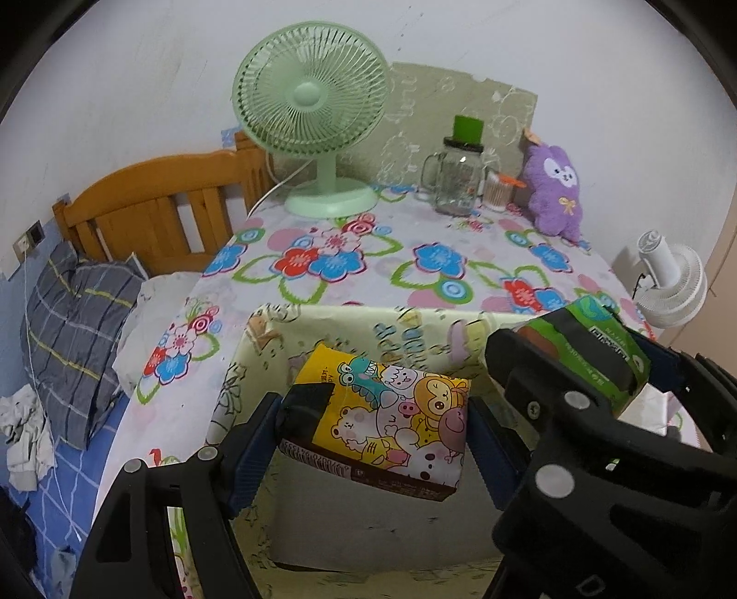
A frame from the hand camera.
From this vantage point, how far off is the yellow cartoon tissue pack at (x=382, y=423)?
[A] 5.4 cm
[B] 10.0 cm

B

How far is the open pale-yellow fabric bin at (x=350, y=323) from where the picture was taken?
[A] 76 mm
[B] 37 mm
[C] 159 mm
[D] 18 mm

C

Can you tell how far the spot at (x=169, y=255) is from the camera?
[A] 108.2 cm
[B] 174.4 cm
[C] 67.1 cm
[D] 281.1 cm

C

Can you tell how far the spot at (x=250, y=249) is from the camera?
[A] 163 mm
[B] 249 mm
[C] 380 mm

C

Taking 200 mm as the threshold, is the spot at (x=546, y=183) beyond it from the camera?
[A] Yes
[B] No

A

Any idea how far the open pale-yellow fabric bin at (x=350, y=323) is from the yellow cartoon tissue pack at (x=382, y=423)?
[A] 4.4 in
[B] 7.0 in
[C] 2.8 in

C

